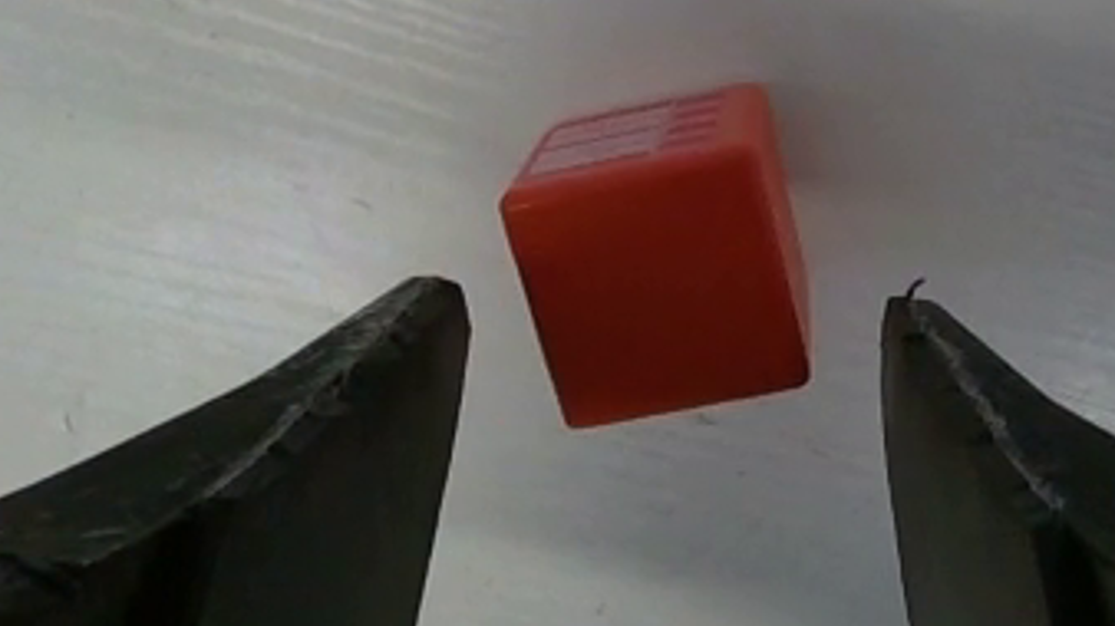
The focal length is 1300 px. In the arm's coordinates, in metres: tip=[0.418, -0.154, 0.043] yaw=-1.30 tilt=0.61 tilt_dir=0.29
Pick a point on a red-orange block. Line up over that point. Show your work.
Red-orange block: at (644, 212)
Spot straight below the gripper: (663, 318)
Offset right in the picture ~ -0.001 m
Offset up in the picture ~ 0.017 m
Picture right, in the arm's axes = (cos(yaw), sin(yaw)) = (cos(-1.30), sin(-1.30)) = (0.267, -0.964)
Picture up, in the arm's axes = (-sin(yaw), cos(yaw)) = (0.964, 0.267)
Move = offset right * picture right + offset up * picture up = -0.001 * (0.267, -0.964) + 0.017 * (0.964, 0.267) = (0.016, 0.006) m
Target = tip + move = (0.418, -0.154) + (0.016, 0.006) = (0.434, -0.148) m
Distance to move = sqrt(0.016**2 + 0.006**2) = 0.017 m
Lined up before moving (within 0.02 m)? 0.017 < 0.02, so yes
